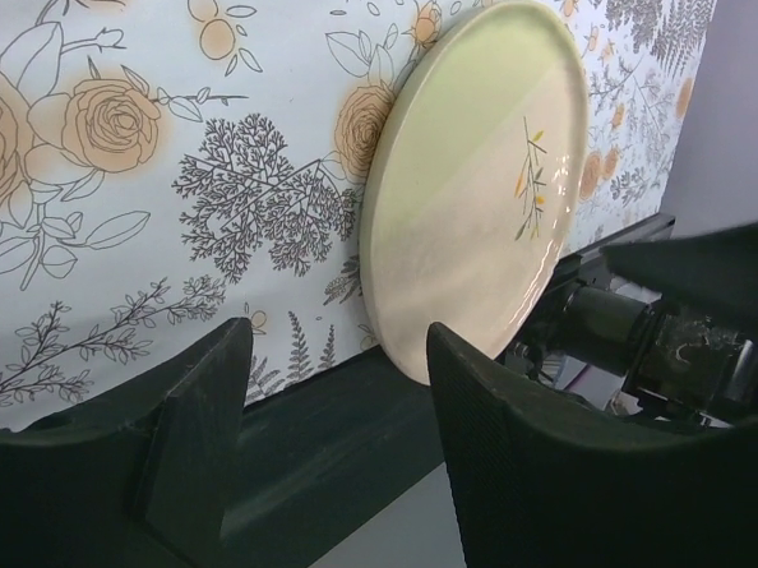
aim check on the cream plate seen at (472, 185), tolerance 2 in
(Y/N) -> N
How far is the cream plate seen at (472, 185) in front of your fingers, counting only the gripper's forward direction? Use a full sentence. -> Looking down the gripper's axis, the fingertips are behind the cream plate seen at (472, 185) by 132 mm.
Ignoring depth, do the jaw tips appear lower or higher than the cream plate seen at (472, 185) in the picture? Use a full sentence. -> In the picture, the jaw tips appear lower than the cream plate seen at (472, 185).
